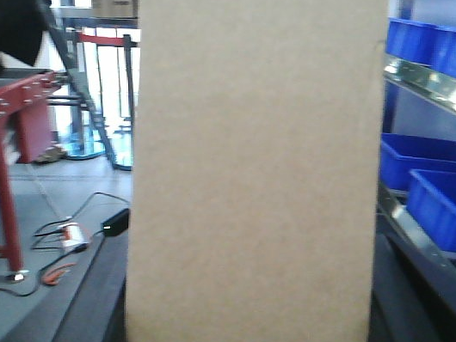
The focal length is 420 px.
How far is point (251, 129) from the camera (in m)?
0.081
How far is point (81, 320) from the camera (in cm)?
7.4
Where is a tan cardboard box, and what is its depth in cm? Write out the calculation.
Location: (255, 126)
Endpoints: (135, 155), (378, 165)
Span in the image = √((378 − 135)² + (165 − 155)²) = 243 px
Actual span ≈ 4.6 cm
Depth = focal length × actual span / span in the image = 420 × 4.6 / 243 = 8.0 cm
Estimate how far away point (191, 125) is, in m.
0.081
